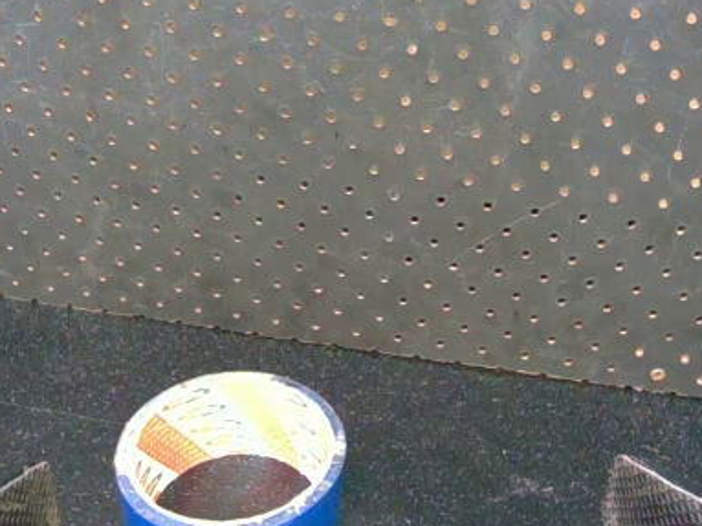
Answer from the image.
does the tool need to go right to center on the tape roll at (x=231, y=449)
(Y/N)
N
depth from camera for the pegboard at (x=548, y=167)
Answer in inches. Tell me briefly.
Roughly 12.0 in from the viewpoint.
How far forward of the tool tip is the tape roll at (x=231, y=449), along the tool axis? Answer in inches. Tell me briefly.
Roughly 5.6 in ahead of the tips.
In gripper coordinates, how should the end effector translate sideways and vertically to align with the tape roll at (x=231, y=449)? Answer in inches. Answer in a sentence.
Move the gripper 2.0 in to the left and 5.3 in down.
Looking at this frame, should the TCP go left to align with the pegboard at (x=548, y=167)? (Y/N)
N
